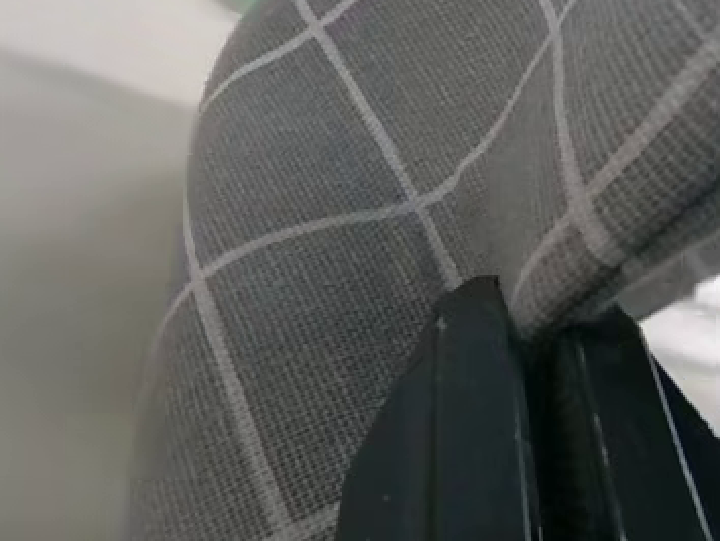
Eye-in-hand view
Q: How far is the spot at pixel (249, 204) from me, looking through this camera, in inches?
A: 4.9 in
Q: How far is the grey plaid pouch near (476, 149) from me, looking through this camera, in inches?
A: 4.4 in
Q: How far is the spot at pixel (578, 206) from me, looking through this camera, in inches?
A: 2.8 in
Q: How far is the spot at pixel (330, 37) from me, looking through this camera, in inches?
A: 5.3 in
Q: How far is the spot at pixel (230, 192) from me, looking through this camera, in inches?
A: 5.0 in
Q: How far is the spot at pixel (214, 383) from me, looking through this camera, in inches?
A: 4.2 in
